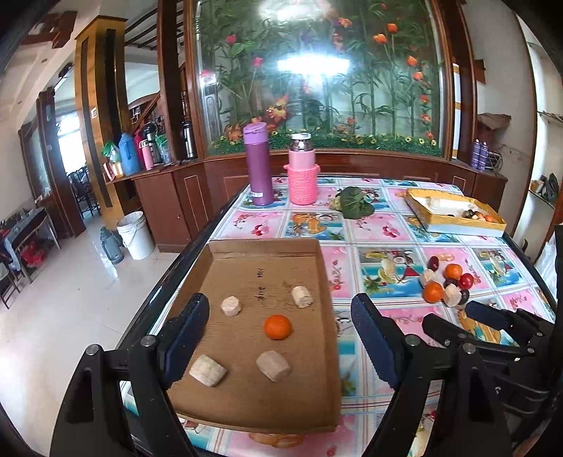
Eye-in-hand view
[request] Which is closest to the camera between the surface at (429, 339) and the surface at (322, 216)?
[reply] The surface at (429, 339).
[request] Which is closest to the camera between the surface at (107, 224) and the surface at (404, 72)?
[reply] The surface at (404, 72).
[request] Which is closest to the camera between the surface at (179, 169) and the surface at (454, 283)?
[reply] The surface at (454, 283).
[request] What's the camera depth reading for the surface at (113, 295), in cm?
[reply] Approximately 129.8 centimeters.
